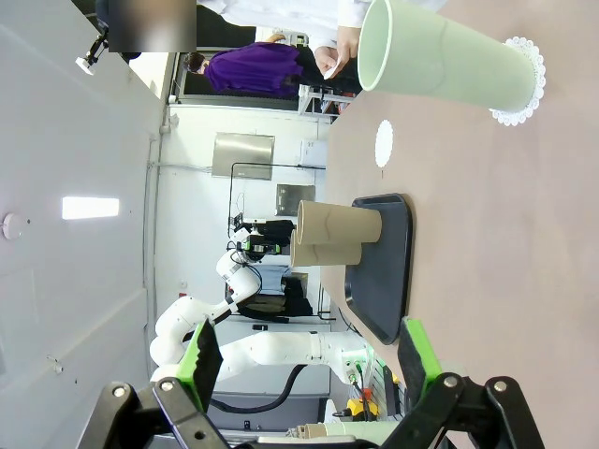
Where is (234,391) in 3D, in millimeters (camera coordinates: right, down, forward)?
(-964, 2173, 4282)

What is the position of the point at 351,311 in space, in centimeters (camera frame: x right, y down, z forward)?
(11.6, 19.3, 81.8)

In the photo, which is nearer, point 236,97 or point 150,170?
point 150,170

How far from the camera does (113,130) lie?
9.520 ft

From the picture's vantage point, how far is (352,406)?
956 mm

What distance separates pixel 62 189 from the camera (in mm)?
2125

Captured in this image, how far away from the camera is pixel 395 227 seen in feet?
1.903

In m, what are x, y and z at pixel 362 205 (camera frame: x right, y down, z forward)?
(0.134, -0.066, 0.775)

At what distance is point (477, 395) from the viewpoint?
0.294 ft

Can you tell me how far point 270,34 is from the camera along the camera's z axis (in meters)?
2.737

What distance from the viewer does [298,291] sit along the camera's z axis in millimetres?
4359

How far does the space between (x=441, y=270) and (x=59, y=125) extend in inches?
105.97

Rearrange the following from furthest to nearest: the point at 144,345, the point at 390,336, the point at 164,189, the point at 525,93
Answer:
the point at 164,189, the point at 144,345, the point at 390,336, the point at 525,93

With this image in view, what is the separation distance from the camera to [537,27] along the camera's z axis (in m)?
0.224

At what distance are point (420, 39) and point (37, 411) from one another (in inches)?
106.18

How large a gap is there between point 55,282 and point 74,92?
149.2 cm

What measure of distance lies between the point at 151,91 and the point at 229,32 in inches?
55.80

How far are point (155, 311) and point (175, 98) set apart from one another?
295.5 cm

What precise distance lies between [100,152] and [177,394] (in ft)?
10.808

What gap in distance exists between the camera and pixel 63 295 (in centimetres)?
214.0

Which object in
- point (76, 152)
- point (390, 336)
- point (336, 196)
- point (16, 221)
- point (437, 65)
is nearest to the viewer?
point (437, 65)

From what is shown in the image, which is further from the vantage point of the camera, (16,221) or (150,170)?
(150,170)

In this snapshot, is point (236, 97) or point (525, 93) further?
point (236, 97)
